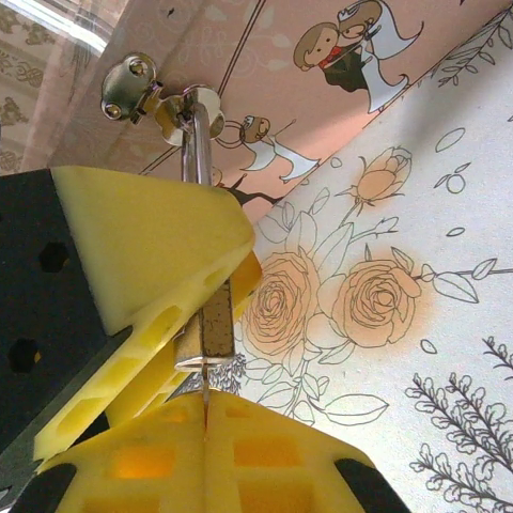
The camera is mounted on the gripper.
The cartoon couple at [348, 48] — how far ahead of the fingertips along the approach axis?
Something like 6.2 centimeters.
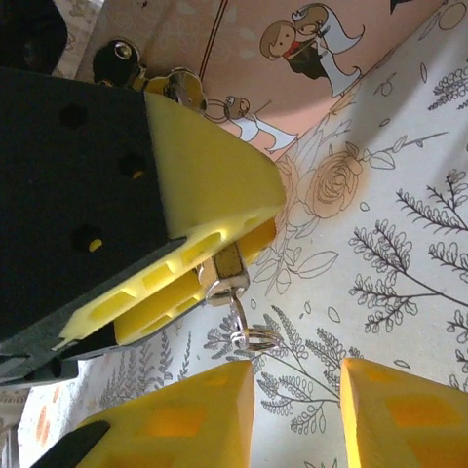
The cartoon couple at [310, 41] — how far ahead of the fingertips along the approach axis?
Something like 7.6 centimeters.
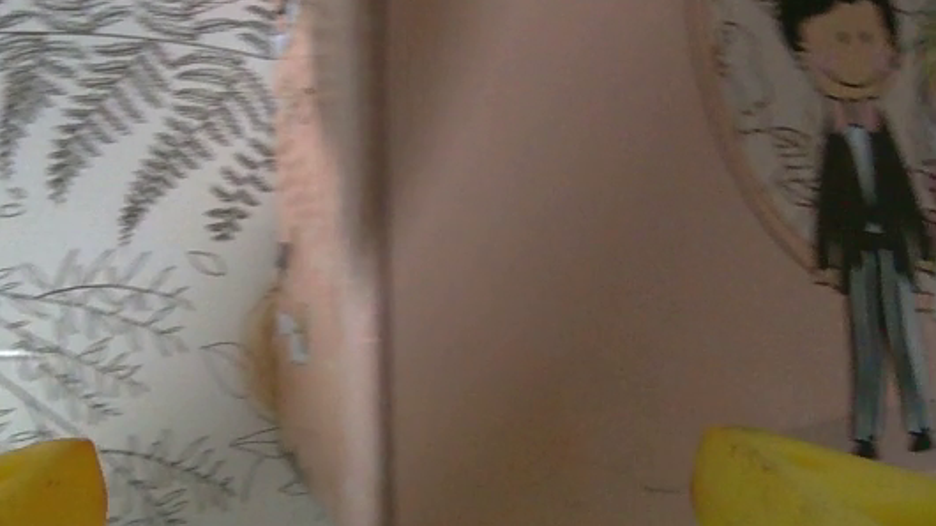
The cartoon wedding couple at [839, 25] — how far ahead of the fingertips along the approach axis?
Something like 6.7 centimeters.
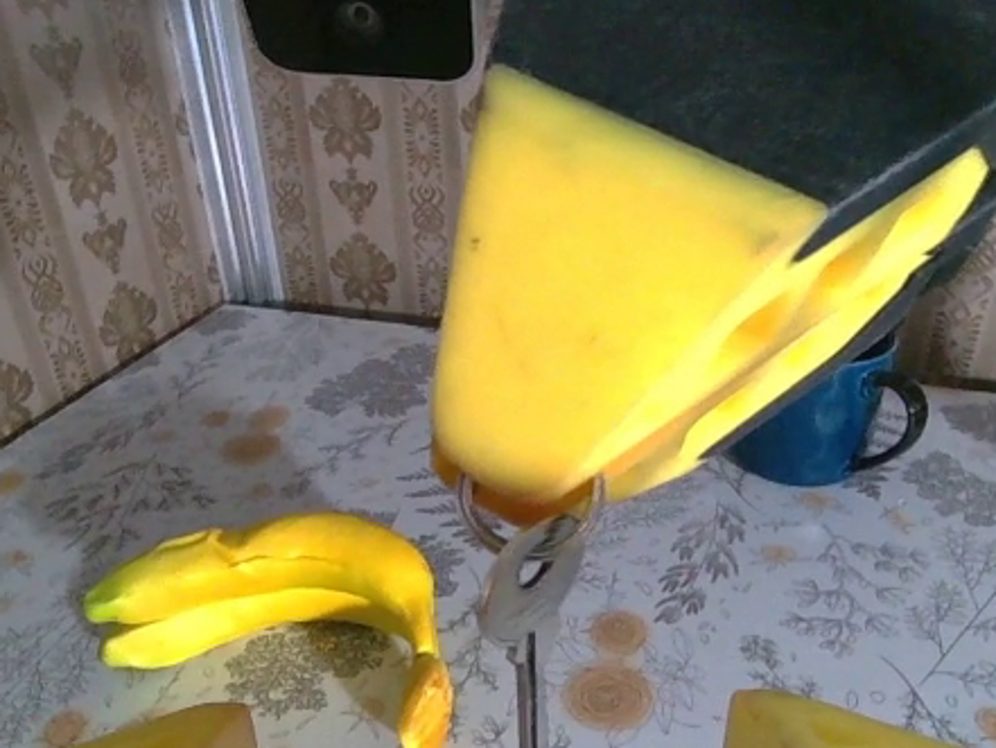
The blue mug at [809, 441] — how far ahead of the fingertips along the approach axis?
Something like 37.1 centimeters.
